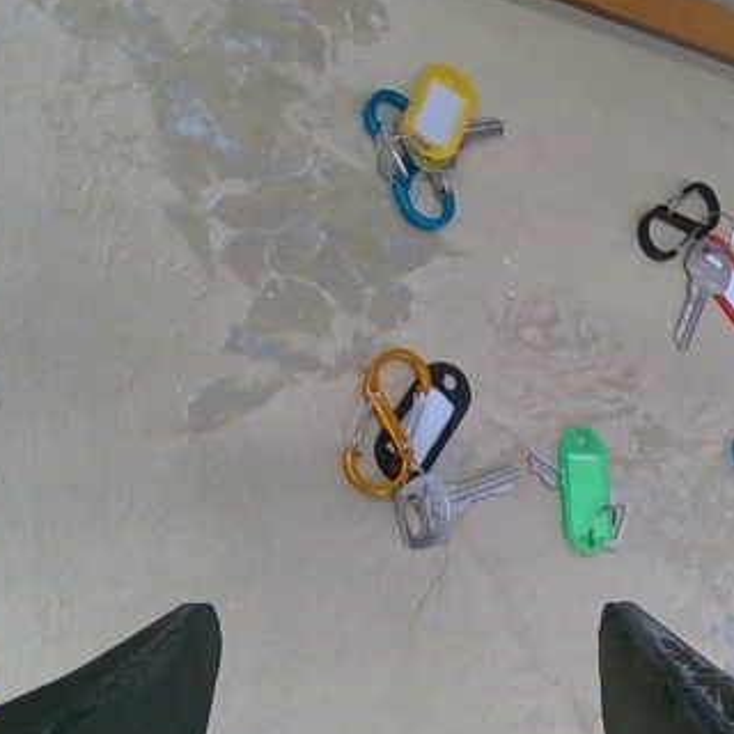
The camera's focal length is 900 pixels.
Q: Suppose the image is cut in two down the middle and only the left piece is saved. Is the green tag at [581, 492] in the saved piece?
A: no
Q: In a list sorted by increasing x-coordinate, would an object exactly at the image centre come after or before the black clip?
A: before
Q: If I crop the image to keep only what lies right of the gripper, will the black clip still be in the crop?
A: yes
